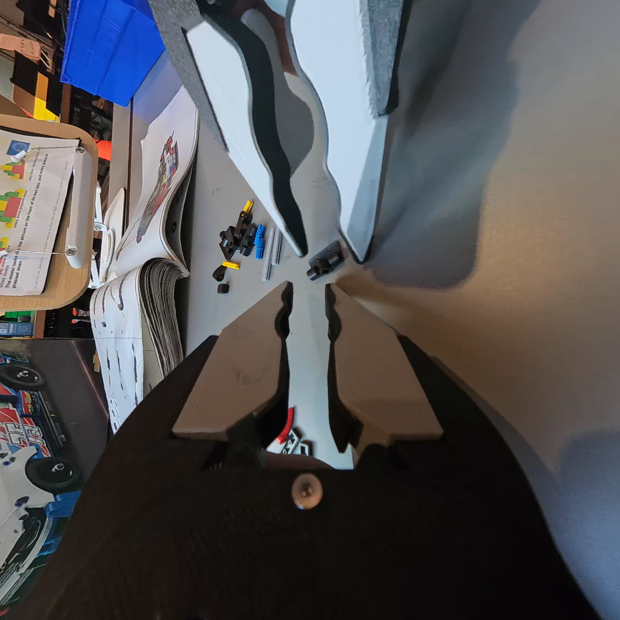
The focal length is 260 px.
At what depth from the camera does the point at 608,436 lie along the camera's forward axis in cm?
8.0

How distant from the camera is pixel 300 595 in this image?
0.04m

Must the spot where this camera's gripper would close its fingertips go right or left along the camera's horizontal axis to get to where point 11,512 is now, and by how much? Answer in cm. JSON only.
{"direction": "left", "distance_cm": 40.4}

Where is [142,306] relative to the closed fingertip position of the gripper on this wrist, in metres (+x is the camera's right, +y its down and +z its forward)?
(-0.160, 0.012, 0.097)

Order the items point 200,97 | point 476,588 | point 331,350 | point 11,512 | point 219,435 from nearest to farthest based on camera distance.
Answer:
point 476,588 < point 219,435 < point 331,350 < point 200,97 < point 11,512

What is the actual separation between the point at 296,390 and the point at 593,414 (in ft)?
0.43

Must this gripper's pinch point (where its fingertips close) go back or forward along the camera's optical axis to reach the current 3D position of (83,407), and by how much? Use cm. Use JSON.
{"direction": "forward", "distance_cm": 26.8}

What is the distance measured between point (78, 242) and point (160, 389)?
1.498ft

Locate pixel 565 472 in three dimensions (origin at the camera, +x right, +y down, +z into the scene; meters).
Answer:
(0.084, 0.053, 0.085)

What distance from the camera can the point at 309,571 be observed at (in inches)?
1.60

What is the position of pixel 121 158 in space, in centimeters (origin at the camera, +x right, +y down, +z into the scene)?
(-40.7, -32.8, 56.2)

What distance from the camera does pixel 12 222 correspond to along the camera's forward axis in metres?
0.38

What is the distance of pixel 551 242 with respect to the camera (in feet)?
0.30

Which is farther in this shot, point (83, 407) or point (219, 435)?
point (83, 407)

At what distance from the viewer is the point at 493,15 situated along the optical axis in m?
0.11

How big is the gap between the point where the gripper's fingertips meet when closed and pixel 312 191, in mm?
68

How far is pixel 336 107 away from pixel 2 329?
195.7 cm

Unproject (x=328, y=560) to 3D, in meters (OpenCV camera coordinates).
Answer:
(0.003, 0.040, 0.042)

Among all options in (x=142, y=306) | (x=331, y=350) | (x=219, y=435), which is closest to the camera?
(x=219, y=435)

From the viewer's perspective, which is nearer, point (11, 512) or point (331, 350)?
point (331, 350)

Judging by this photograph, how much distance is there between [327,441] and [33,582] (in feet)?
1.75

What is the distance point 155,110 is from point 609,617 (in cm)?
64.1

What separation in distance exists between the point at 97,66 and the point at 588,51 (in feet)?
2.27

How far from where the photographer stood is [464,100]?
11.6 centimetres

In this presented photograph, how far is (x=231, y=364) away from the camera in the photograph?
8.2 centimetres

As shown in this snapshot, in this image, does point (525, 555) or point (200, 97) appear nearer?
point (525, 555)

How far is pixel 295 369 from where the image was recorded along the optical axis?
0.555ft
